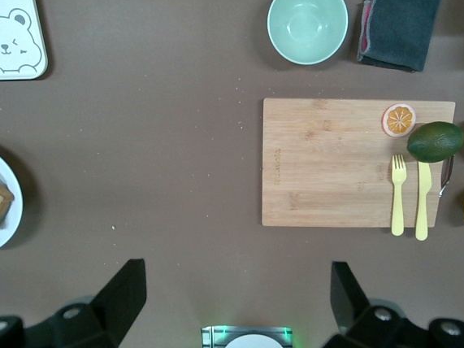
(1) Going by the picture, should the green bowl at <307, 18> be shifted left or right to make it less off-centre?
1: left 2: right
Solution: 1
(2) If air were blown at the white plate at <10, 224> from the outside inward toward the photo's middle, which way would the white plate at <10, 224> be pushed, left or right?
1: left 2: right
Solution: 2
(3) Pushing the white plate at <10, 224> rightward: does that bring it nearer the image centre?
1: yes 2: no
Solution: 1
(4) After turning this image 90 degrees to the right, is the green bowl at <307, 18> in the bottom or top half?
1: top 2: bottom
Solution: 2
